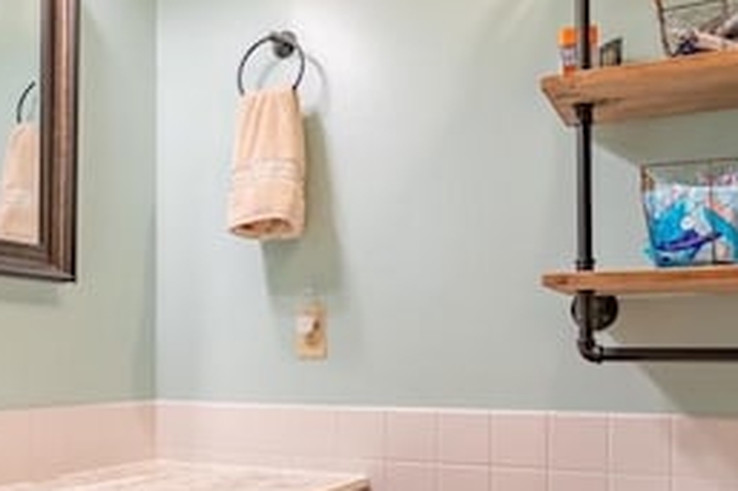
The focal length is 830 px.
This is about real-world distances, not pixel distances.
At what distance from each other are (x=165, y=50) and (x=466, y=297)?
1027 millimetres

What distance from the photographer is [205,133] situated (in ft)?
6.90

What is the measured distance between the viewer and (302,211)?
6.28 feet

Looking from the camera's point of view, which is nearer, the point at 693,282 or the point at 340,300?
the point at 693,282

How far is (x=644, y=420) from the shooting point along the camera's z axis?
1624mm

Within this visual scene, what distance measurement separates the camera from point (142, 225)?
2.08 m

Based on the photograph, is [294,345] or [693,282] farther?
[294,345]

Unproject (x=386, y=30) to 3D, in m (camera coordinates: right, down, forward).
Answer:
(0.03, -0.47, 1.96)

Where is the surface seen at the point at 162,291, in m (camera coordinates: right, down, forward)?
(-0.54, 0.12, 2.09)

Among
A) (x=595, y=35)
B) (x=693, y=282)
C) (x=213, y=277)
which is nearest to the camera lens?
(x=693, y=282)

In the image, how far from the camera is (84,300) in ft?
6.12

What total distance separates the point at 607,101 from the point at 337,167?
62cm

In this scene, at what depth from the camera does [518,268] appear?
1778mm

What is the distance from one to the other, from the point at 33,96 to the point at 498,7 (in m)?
1.01

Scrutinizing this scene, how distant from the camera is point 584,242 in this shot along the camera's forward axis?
5.32ft

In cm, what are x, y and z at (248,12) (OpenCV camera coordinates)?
(-31, -56, 210)

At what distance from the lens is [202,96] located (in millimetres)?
2116

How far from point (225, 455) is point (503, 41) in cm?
113

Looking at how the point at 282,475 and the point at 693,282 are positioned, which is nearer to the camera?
the point at 693,282

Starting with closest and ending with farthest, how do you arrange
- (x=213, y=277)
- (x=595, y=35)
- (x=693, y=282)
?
(x=693, y=282) → (x=595, y=35) → (x=213, y=277)

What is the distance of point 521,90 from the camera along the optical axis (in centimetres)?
183

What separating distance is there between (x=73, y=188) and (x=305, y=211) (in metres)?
0.53

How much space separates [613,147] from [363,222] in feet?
1.80
